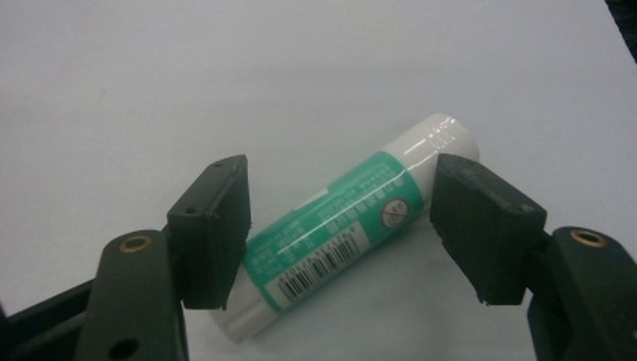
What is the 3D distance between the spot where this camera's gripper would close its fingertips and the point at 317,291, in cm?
3.4

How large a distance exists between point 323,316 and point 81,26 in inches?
7.47

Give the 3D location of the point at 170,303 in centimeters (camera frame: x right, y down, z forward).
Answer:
(-2.4, 2.0, 5.3)

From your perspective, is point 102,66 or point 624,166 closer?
point 624,166

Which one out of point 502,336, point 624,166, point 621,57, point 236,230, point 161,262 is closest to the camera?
point 161,262

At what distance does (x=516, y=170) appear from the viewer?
13.1cm

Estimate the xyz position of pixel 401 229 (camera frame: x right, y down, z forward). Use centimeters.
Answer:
(3.2, 1.9, 12.3)

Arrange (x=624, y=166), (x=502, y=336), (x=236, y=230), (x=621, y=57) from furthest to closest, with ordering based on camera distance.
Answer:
(x=621, y=57) → (x=624, y=166) → (x=502, y=336) → (x=236, y=230)

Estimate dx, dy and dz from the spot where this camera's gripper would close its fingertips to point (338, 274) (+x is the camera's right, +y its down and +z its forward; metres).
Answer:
(-0.001, 0.027, 0.005)

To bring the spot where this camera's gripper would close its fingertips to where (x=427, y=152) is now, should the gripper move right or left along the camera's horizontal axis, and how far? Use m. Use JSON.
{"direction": "right", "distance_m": 0.025}

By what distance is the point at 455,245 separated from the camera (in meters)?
0.09

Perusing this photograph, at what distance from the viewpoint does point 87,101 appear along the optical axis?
152 millimetres

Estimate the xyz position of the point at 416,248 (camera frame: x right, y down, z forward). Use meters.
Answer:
(0.036, 0.025, 0.120)

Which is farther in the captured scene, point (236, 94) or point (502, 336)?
point (236, 94)

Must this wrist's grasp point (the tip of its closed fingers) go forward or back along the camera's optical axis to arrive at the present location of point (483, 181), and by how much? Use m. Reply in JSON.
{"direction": "back", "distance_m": 0.033}

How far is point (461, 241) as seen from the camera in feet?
0.27

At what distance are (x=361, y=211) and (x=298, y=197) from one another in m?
0.03

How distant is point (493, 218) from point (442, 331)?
0.06m

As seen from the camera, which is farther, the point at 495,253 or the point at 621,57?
the point at 621,57

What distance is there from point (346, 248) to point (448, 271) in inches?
1.58

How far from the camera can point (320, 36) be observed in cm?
16.2

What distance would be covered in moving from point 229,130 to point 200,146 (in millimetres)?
14

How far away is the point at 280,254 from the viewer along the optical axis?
101 millimetres

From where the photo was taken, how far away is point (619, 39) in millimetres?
155

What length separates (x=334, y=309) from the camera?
11.2 cm

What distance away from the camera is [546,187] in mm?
128

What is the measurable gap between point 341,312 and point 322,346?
13 mm
